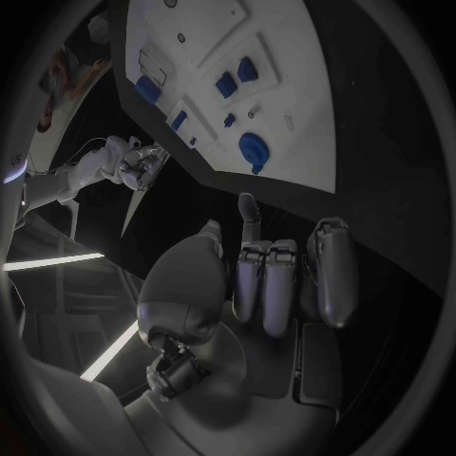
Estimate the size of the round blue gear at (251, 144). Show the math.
Real size ≈ 6.0 cm
Edges: (245, 133), (263, 165)
Apparent size = √((263 − 245)² + (165 − 133)²) = 37 px
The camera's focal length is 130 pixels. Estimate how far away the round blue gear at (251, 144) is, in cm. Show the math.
Depth = focal length × real size ÷ apparent size = 130 × 6.0 ÷ 37 = 21.1 cm
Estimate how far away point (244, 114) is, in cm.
18.0
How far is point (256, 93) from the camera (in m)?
0.135
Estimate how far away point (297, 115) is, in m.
0.127
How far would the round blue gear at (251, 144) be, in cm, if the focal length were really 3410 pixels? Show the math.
Depth = focal length × real size ÷ apparent size = 3410 × 6.0 ÷ 37 = 553.0 cm
